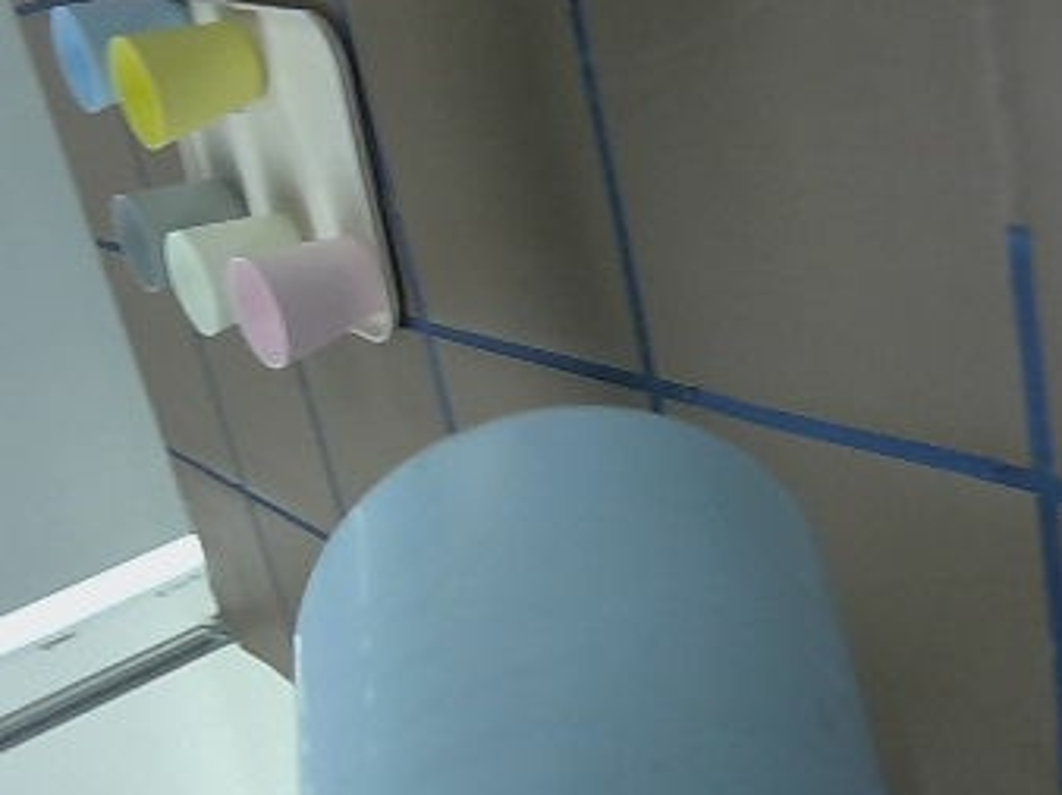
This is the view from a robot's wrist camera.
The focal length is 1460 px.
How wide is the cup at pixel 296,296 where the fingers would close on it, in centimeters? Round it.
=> 6 cm
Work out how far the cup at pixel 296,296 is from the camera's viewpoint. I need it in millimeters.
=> 931 mm
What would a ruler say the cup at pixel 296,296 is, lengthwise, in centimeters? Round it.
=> 10 cm
